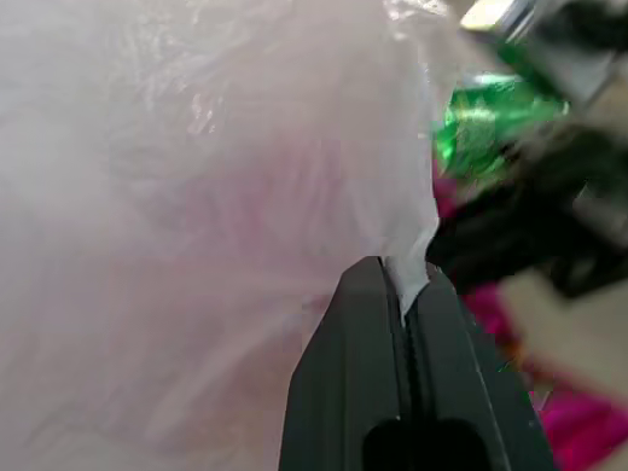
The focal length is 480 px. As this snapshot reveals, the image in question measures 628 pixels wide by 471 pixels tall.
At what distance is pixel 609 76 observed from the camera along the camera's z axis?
124mm

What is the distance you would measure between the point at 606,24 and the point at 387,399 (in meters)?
0.117

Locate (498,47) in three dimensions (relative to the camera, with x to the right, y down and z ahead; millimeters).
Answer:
(49, -51, 125)

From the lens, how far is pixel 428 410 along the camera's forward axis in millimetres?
56

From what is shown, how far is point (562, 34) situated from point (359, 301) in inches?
3.80

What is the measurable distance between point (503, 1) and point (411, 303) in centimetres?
9.3

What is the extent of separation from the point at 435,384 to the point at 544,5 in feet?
0.350

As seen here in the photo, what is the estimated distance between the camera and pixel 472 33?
12.7 centimetres

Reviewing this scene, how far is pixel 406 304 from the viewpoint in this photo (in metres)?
0.070

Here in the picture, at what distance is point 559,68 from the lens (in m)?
0.123

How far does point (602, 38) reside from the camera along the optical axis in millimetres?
119

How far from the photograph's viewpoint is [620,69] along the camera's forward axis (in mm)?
123

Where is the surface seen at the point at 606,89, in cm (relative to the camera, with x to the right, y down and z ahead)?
(8.1, -4.0, 12.6)

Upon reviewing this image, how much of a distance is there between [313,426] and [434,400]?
15 mm

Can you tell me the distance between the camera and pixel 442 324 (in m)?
0.066

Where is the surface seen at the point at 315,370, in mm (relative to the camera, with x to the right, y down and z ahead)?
(0, 18, 64)

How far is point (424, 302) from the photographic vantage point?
0.070m
